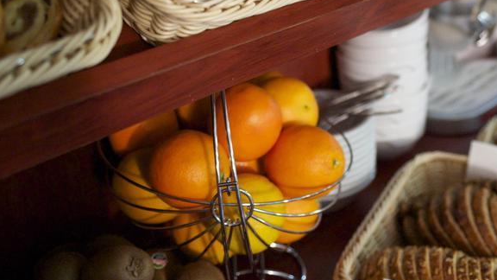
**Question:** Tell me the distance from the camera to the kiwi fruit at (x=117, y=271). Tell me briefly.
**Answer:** The camera is 84.0 cm from the kiwi fruit at (x=117, y=271).

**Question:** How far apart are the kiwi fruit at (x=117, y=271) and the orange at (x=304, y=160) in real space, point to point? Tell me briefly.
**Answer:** Best guess: 21.8 cm.

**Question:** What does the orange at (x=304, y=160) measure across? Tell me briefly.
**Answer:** Roughly 7.3 cm.

